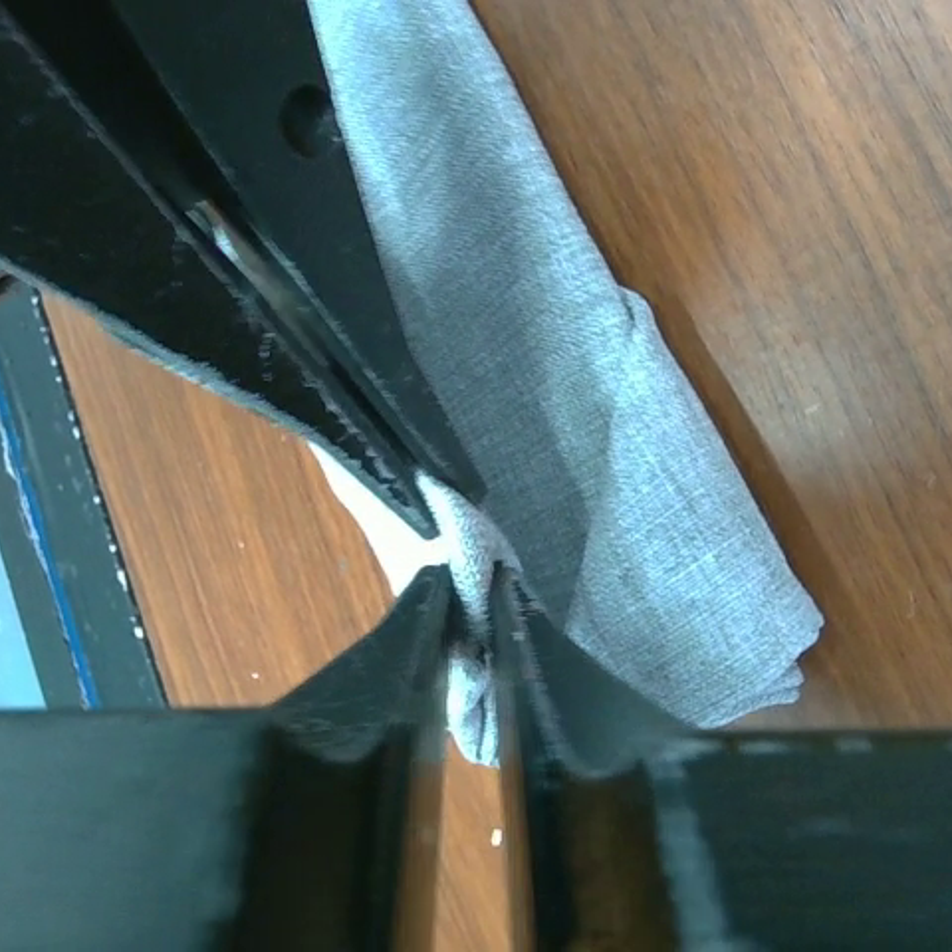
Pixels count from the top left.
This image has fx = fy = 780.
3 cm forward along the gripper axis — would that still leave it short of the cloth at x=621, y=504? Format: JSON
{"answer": false}
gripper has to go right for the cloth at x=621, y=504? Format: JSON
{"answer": true}
